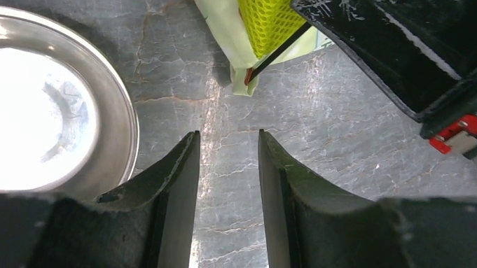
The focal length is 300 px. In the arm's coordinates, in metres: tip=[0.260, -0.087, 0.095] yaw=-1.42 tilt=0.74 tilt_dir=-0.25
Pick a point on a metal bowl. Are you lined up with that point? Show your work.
Metal bowl: pixel (34, 131)
Where the gripper would land if lowered straight down: (190, 103)
Gap right in the image ≈ -0.105 m
Gap up in the image ≈ -0.011 m
Image right, in the arm's axes = (cos(yaw), sin(yaw)) = (cos(-1.42), sin(-1.42)) = (0.150, -0.989)
Image up, in the arm's axes = (-sin(yaw), cos(yaw)) = (0.989, 0.150)
Move = gap right * image right + gap up * image up = -0.105 * (0.150, -0.989) + (-0.011) * (0.989, 0.150) = (-0.027, 0.102) m
Target = tip + move = (0.260, -0.087) + (-0.027, 0.102) = (0.233, 0.015) m
Distance to move = sqrt((-0.027)^2 + 0.102^2) = 0.106 m
Lined up (within 0.02 m)? 0.106 >= 0.02, so no
